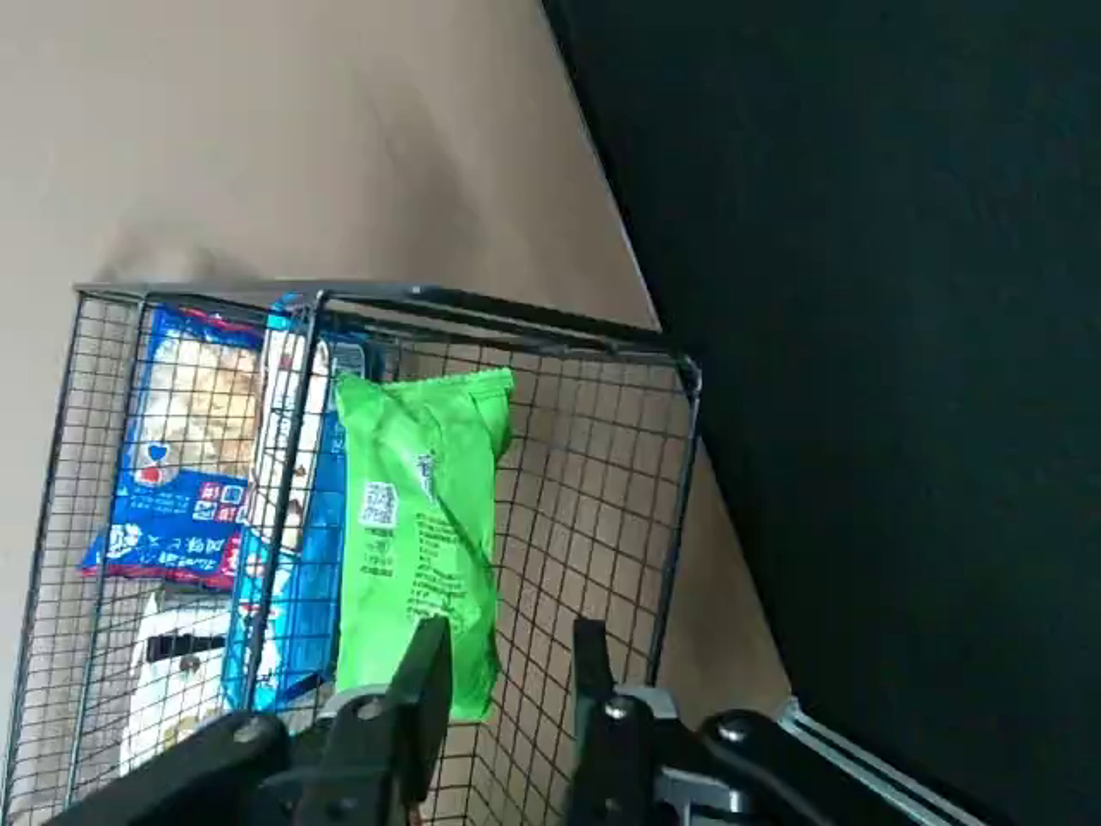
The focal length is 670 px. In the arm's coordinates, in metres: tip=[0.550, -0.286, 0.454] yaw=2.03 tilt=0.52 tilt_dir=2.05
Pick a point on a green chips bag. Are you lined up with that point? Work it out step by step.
Green chips bag: at (422, 532)
Where the gripper would land: (479, 617)
Offset right in the picture ~ -0.011 m
Offset up in the picture ~ 0.022 m
Picture right, in the arm's axes = (cos(yaw), sin(yaw)) = (cos(2.03), sin(2.03)) = (-0.443, 0.896)
Picture up, in the arm's axes = (-sin(yaw), cos(yaw)) = (-0.896, -0.443)
Move = offset right * picture right + offset up * picture up = -0.011 * (-0.443, 0.896) + 0.022 * (-0.896, -0.443) = (-0.015, -0.020) m
Goal = tip + move = (0.550, -0.286) + (-0.015, -0.020) = (0.535, -0.306) m
Distance to move = sqrt((-0.015)**2 + (-0.020)**2) = 0.025 m
Lined up (within 0.02 m)? 0.025 >= 0.02, so no
